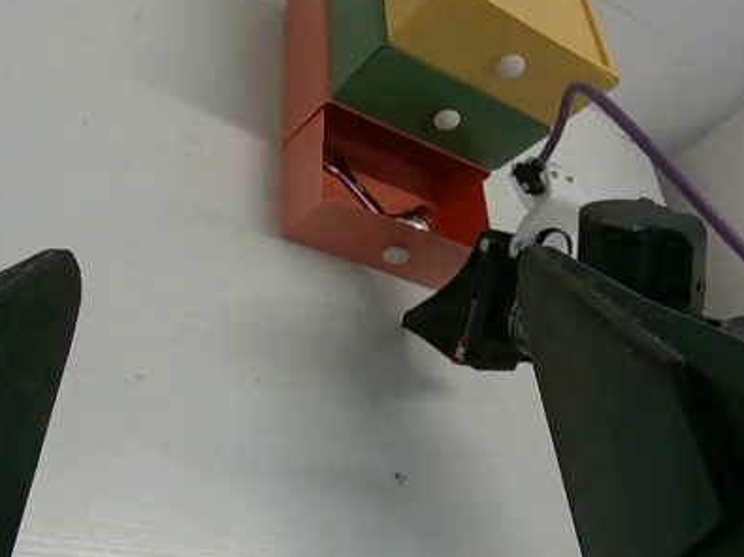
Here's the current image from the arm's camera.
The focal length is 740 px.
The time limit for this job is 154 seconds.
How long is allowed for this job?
154 seconds
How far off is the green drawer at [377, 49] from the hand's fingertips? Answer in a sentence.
Right now, the green drawer at [377, 49] is 42 cm from the gripper tips.
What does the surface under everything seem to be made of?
It looks like white-painted wood or a similar board.
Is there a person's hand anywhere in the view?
No, there isn't.
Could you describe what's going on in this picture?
A small set of colourful drawers sits on a pale surface, with one of them pulled open to show a shiny object inside. A black and white robot arm with a purple cable is close by, and dark gripper fingers frame the view at both sides.
